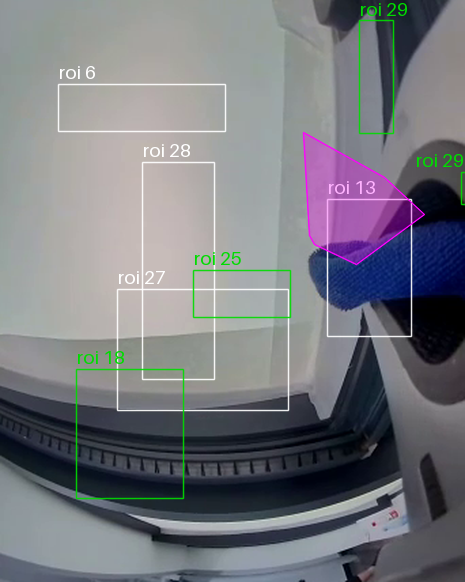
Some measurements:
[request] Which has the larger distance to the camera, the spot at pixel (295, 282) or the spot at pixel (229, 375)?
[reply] the spot at pixel (229, 375)
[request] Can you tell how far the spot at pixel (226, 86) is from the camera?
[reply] approximately 0.099 m
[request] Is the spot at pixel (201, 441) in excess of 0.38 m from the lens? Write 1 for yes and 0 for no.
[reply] 0
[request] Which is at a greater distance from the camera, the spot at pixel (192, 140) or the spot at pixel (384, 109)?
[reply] the spot at pixel (192, 140)
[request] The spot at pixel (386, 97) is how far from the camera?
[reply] approximately 0.059 m
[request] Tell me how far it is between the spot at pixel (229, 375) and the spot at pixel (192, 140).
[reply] approximately 0.210 m
